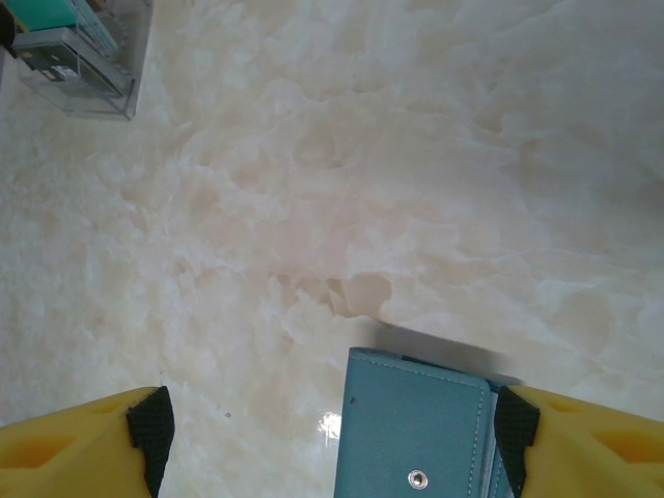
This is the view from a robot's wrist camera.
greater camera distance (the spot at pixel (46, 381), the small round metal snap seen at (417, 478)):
the spot at pixel (46, 381)
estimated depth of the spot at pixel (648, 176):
0.162 m
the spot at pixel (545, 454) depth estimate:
0.073 m
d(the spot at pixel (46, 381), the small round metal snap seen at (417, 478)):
0.382 m
